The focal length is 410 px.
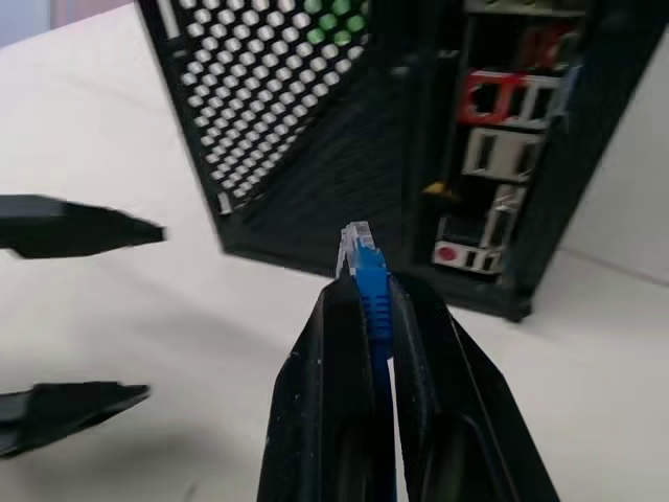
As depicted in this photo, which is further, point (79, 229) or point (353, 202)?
point (353, 202)

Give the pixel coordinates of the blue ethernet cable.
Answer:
(368,274)

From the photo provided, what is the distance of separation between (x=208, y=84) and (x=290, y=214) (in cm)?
7.8

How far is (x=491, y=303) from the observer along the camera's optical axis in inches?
9.01

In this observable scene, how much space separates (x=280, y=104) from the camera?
0.589 feet

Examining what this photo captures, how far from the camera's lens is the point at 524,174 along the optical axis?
0.168m

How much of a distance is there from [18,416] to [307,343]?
0.106 metres

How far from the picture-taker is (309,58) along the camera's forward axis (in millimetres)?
160

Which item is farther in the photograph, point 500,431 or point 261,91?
point 261,91

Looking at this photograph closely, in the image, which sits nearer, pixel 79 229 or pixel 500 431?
pixel 500 431

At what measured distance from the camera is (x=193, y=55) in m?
0.175

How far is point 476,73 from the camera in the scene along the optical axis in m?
0.146

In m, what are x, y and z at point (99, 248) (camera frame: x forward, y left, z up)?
(0.165, 0.093, 0.002)

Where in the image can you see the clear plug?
(352,243)

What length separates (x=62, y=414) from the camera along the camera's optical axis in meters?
0.123

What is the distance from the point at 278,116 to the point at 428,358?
14.8 centimetres

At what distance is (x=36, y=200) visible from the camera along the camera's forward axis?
154 millimetres

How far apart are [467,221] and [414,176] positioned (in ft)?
0.115

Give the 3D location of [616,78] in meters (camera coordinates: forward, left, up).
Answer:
(0.133, -0.093, 0.057)
